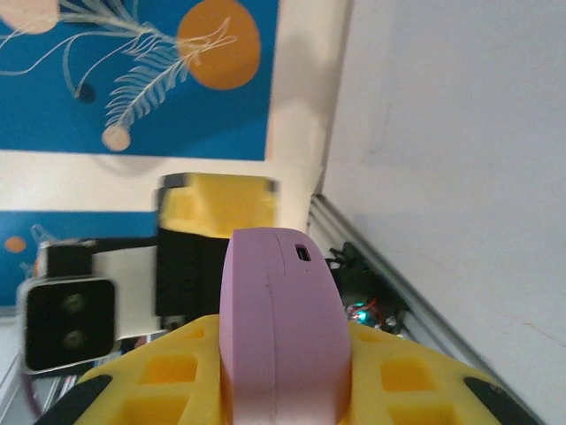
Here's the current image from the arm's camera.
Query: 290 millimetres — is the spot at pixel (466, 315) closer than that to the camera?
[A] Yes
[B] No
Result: [B]
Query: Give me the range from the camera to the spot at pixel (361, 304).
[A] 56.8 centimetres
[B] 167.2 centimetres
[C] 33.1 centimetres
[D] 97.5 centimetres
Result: [A]
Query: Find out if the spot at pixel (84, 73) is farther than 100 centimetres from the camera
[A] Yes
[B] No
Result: [B]
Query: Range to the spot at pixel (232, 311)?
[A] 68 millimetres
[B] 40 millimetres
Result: [A]
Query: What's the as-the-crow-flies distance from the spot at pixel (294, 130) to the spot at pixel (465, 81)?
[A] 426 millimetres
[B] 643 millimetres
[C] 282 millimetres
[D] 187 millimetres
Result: [A]
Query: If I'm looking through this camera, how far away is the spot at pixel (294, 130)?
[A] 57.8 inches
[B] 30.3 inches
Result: [B]
